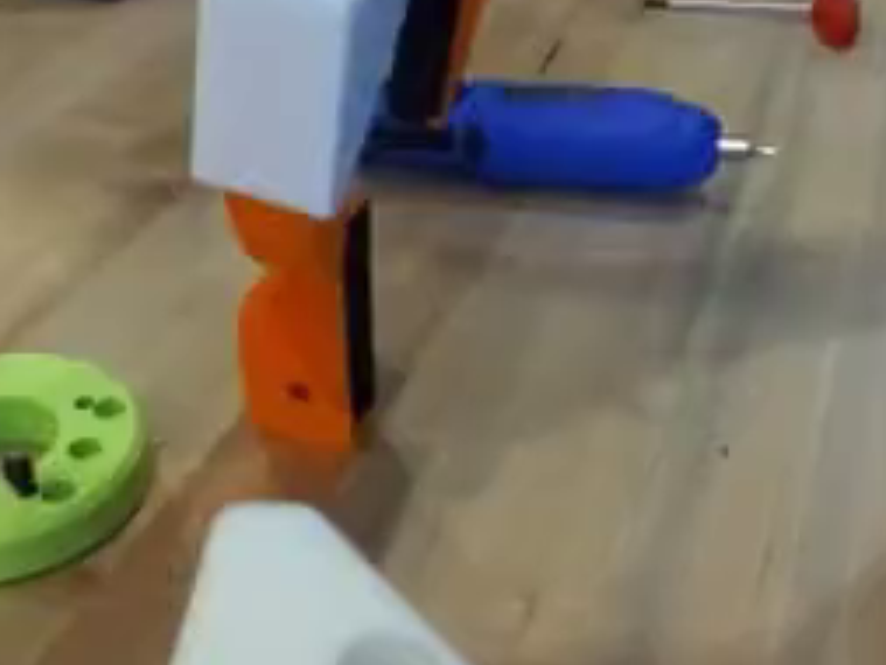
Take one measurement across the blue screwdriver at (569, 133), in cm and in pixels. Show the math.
Physical size ≈ 4.3 cm
Opposite edges: (567, 187), (572, 85)
Apparent size = √((572 - 567)² + (187 - 85)²) = 102 px
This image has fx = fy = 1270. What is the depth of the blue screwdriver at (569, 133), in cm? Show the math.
Depth = focal length × physical size / apparent size = 1270 × 4.3 / 102 = 53.5 cm
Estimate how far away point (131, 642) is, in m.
0.352
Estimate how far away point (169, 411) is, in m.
0.431
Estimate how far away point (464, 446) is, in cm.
42.7
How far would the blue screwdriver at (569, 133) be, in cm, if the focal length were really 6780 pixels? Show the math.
Depth = focal length × physical size / apparent size = 6780 × 4.3 / 102 = 285.8 cm
